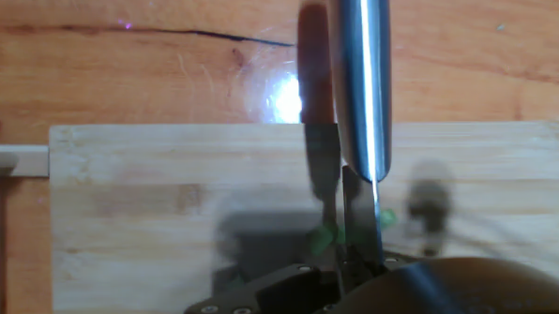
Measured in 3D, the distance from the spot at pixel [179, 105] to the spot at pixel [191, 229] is 8 cm.
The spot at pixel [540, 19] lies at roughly 27 cm from the camera.
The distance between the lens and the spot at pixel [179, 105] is 27 cm.
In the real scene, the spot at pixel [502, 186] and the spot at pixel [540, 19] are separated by 11 cm, point to point.
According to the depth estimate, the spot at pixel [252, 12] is 27 cm from the camera.
